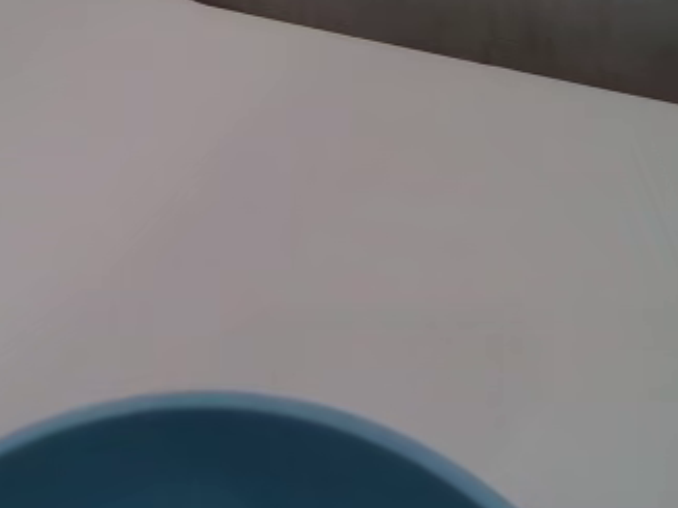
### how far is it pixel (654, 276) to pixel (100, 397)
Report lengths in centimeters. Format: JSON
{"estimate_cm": 18.9}

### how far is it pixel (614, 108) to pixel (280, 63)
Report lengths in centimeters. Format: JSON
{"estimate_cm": 14.4}

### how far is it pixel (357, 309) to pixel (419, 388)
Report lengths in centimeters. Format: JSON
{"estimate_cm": 4.2}

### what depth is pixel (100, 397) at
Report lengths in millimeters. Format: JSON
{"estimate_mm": 411}

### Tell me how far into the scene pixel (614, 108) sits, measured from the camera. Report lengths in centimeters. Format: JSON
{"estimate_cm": 49.3}

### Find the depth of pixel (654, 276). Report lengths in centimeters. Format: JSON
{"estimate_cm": 42.5}

